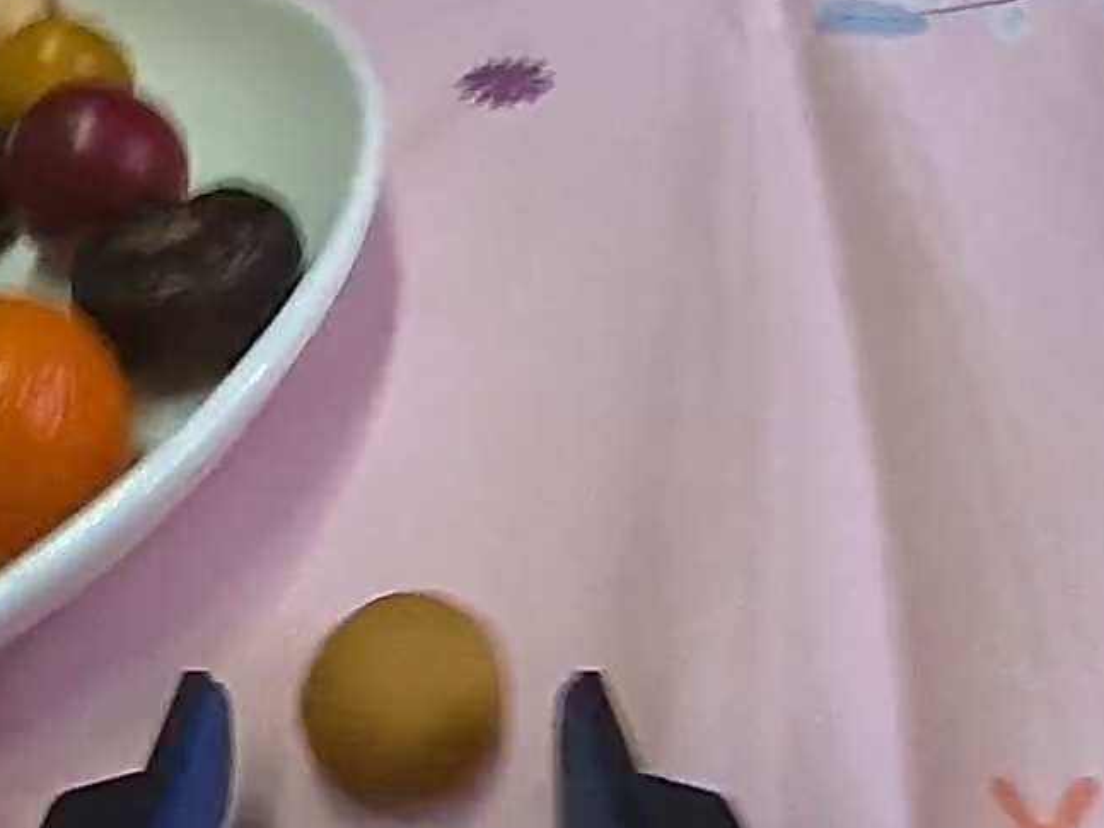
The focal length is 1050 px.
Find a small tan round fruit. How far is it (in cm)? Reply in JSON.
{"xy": [401, 692], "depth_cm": 12.8}
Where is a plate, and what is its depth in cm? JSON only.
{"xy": [289, 74], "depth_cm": 22.9}
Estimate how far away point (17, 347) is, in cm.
14.5
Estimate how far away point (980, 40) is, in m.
0.252
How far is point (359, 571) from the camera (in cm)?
16.9
